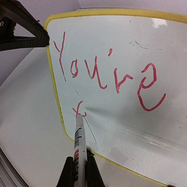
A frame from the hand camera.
How far back from the lens is pixel (56, 12) in cm?
Answer: Estimated at 58cm.
what depth is the white marker at (79, 142) at
Give it in cm.
Answer: It's about 11cm away.
how far between the white marker at (79, 142) and pixel (56, 12)
Give it in cm.
Answer: Somewhere around 67cm.
How far from the camera would you say pixel (162, 79) is in cm?
Answer: 10cm.
Estimate the true distance between pixel (180, 113) and pixel (77, 128). Give it in cm.
Answer: Roughly 10cm.
Distance of pixel (172, 145) from camera < 5cm? Answer yes or no.
Answer: no
Is pixel (77, 128) in front of pixel (180, 113), as seen from the camera? Answer yes or no.
Answer: no
What is the distance between the camera and pixel (7, 84) in cm?
Answer: Around 44cm.
